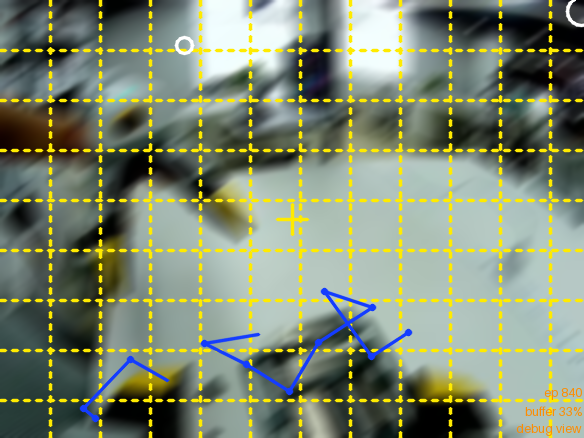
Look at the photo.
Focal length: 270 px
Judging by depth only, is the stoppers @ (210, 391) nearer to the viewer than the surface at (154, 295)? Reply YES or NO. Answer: YES
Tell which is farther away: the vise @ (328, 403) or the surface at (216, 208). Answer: the surface at (216, 208)
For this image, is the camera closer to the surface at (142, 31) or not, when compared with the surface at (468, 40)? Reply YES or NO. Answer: YES
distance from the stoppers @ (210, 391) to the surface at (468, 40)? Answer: 652.4 centimetres
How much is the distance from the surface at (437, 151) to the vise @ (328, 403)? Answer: 366.3 centimetres
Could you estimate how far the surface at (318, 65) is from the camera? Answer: 69.4 centimetres
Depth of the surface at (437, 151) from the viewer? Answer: 315.9 centimetres
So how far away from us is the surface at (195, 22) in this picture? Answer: 316.8 centimetres
